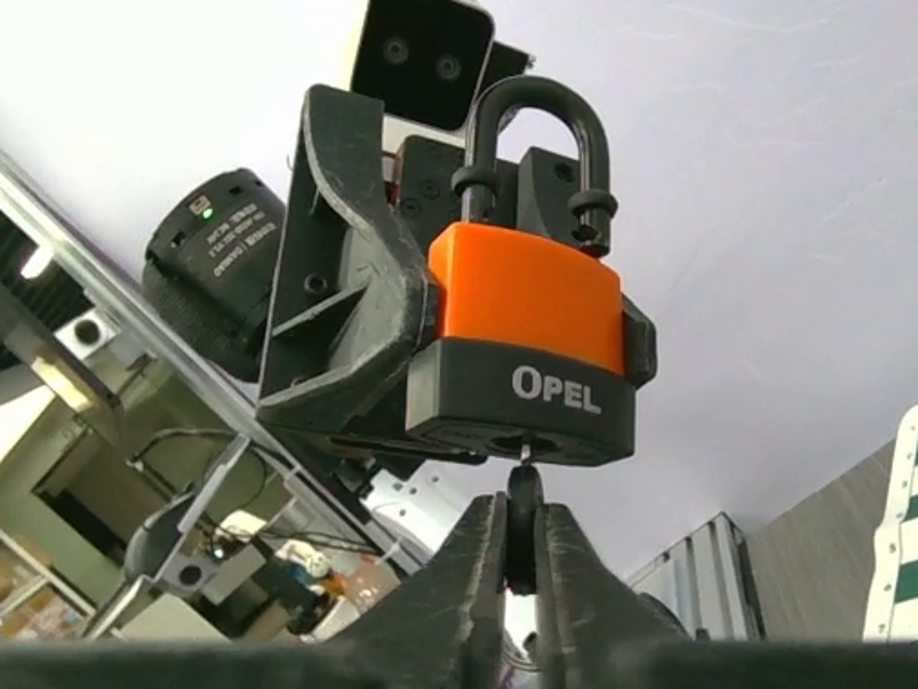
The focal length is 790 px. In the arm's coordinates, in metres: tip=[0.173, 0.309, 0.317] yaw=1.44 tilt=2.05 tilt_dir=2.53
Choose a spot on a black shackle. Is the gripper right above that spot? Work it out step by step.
Black shackle: at (524, 91)
Where the gripper would land: (520, 511)
Gap right in the image ≈ 0.054 m
Gap up in the image ≈ 0.036 m
Image right, in the arm's axes = (cos(yaw), sin(yaw)) = (cos(1.44), sin(1.44)) = (0.130, 0.991)
Image up, in the arm's axes = (-sin(yaw), cos(yaw)) = (-0.991, 0.130)
Move = gap right · image right + gap up · image up = 0.054 · (0.130, 0.991) + 0.036 · (-0.991, 0.130) = (-0.029, 0.058) m
New position = tip + move = (0.173, 0.309) + (-0.029, 0.058) = (0.144, 0.367) m
Length of the move = √((-0.029)² + 0.058²) = 0.065 m
Lined up (within 0.02 m)? 0.065 ≥ 0.02, so no
